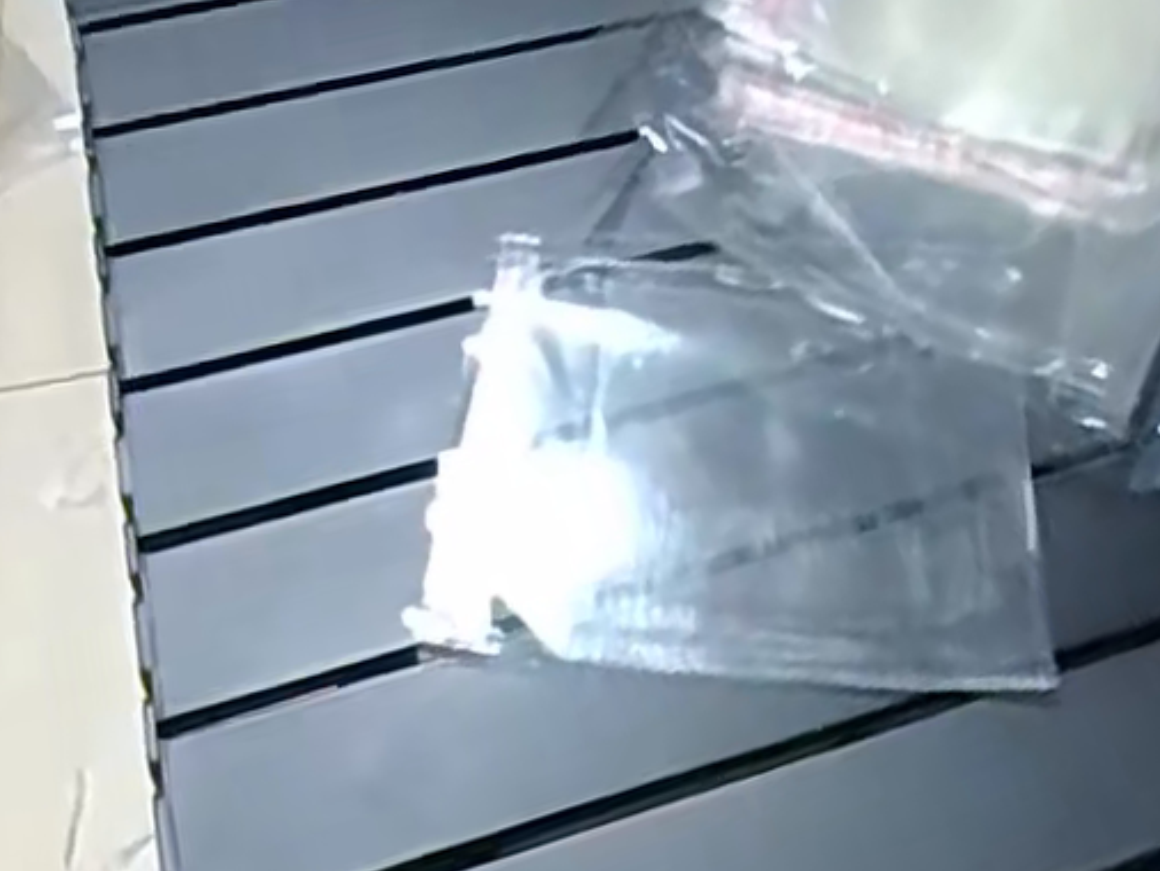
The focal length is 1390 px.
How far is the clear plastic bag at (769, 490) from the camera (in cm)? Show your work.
Edge pixels: (435, 477), (1040, 541)
Actual size ≈ 18.9 cm
Apparent size = √((1040 − 435)² + (541 − 477)²) = 608 px
Depth = focal length × actual size / apparent size = 1390 × 18.9 / 608 = 43.2 cm
